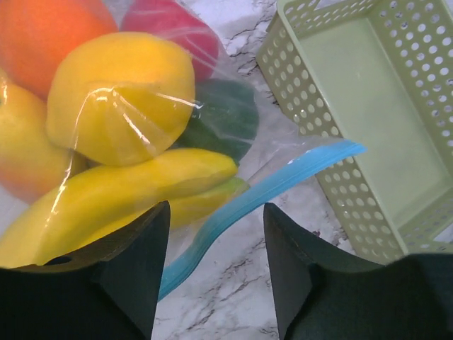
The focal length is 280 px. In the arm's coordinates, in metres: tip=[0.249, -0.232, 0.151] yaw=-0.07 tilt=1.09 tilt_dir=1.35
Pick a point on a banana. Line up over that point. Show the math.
Banana: pixel (104, 196)
Spot straight below the gripper: (184, 218)
Gap right in the picture ≈ -0.058 m
Gap up in the picture ≈ 0.006 m
Picture right, in the arm's axes = (cos(yaw), sin(yaw)) = (cos(-0.07), sin(-0.07)) = (0.998, -0.070)
Picture up, in the arm's axes = (-sin(yaw), cos(yaw)) = (0.070, 0.998)
Move = gap right × picture right + gap up × picture up = -0.058 × (0.998, -0.070) + 0.006 × (0.070, 0.998) = (-0.057, 0.010) m
Goal = tip + move = (0.249, -0.232) + (-0.057, 0.010) = (0.192, -0.222) m
Distance to move = √((-0.057)² + 0.010²) = 0.058 m
Already lined up (within 0.02 m)? 0.058 ≥ 0.02, so no
